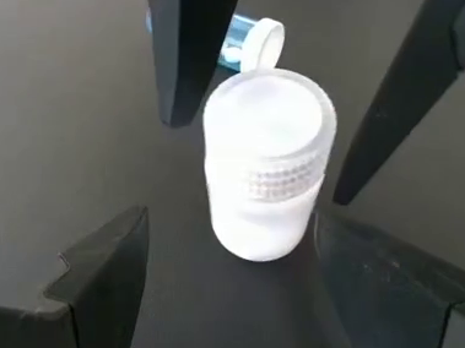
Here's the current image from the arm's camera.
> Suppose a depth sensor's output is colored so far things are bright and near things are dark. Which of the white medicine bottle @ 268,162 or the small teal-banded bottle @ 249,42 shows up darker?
The white medicine bottle
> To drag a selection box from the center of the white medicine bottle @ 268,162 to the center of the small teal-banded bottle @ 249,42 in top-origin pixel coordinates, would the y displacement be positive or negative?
Negative
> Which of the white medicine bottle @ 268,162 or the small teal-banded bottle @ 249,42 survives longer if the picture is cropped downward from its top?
The white medicine bottle
